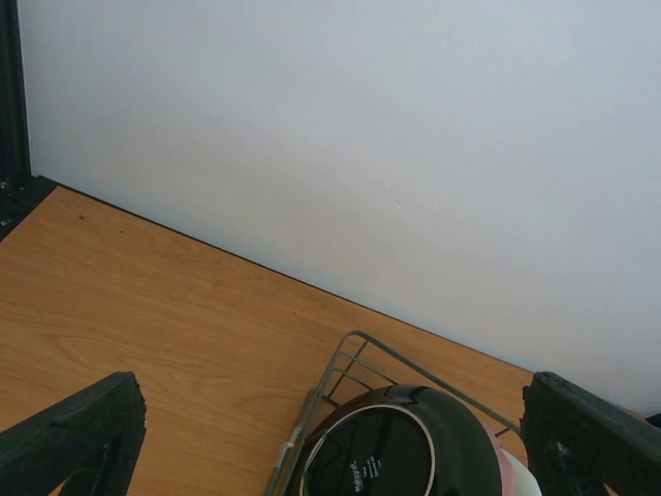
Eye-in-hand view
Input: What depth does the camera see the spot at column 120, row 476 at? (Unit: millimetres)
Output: 84
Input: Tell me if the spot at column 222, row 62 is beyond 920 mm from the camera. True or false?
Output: False.
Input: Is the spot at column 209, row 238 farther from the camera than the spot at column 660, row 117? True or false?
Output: True.
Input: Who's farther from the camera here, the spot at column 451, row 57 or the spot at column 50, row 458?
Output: spot at column 451, row 57
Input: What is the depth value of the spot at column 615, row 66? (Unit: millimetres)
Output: 378
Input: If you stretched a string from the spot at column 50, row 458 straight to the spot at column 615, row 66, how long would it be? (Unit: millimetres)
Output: 491
